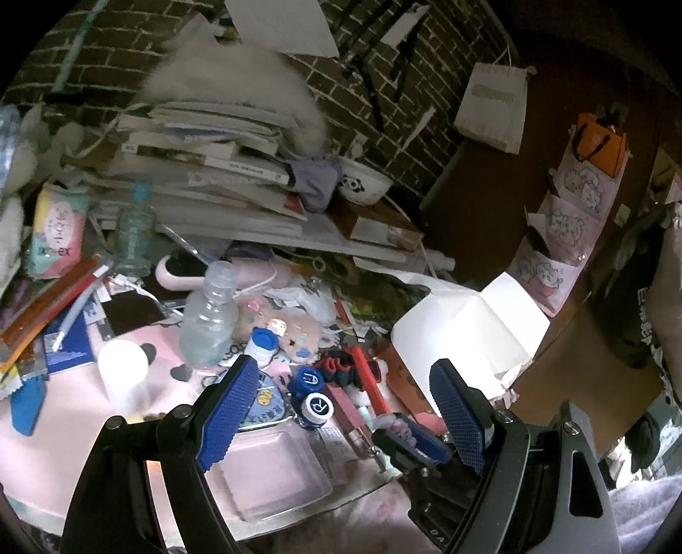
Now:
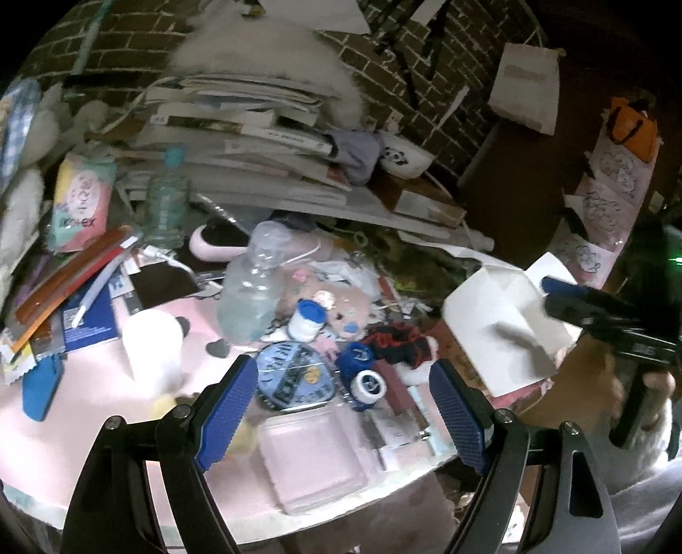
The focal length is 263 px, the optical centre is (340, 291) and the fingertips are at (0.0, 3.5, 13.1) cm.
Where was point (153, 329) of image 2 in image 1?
[125, 353]
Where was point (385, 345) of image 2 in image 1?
[334, 370]
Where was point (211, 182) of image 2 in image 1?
[175, 214]
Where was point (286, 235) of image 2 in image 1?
[235, 274]
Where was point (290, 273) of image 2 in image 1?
[245, 303]
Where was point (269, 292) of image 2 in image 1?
[223, 324]
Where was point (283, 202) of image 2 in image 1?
[241, 233]
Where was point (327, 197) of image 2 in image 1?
[283, 227]
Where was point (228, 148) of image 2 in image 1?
[192, 180]
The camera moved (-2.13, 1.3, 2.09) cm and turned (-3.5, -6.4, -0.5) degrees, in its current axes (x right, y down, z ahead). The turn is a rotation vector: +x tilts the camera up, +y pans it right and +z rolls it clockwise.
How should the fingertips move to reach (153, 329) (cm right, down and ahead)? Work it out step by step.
Match in image 1: (125, 353)
Lens distortion: too large to triangulate
Depth by eye ~ 12.8 cm
Right of the camera ~ -11.3 cm
Down from the camera ~ 2.3 cm
From the fingertips = (right, down, depth) - fingertips = (-11.3, 2.3, 12.8) - (0.0, 3.5, 13.1) = (-11.3, -1.2, -0.3) cm
Between the fingers? no
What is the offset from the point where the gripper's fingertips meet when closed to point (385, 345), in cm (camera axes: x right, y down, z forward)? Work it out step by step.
Match in image 1: (334, 370)
Lens distortion: too large to triangulate
Depth by eye ~ 24.7 cm
Right of the camera ~ 4.4 cm
Down from the camera ~ 5.3 cm
From the fingertips = (right, down, depth) - fingertips = (4.4, 5.3, 24.7) - (0.0, 3.5, 13.1) = (4.4, 1.8, 11.6) cm
Between the fingers? no
